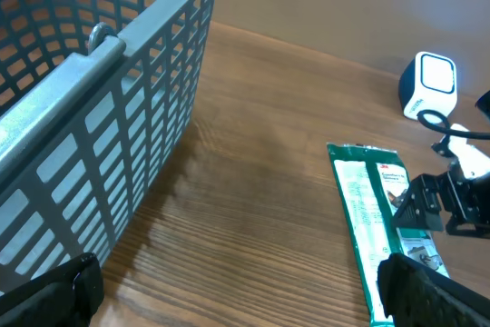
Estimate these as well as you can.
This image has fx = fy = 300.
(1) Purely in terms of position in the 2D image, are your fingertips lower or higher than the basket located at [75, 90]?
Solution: In the 2D image, the fingertips appear lower than the basket located at [75, 90].
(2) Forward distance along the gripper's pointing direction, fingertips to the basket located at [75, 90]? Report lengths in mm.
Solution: 61 millimetres from the fingertips.
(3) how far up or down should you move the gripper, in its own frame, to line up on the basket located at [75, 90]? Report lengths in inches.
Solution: You'd move 1.7 inches up.
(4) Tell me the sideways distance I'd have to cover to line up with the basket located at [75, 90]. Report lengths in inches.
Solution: 3.0 inches to the left.
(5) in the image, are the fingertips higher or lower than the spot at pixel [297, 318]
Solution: The fingertips are higher in the image.
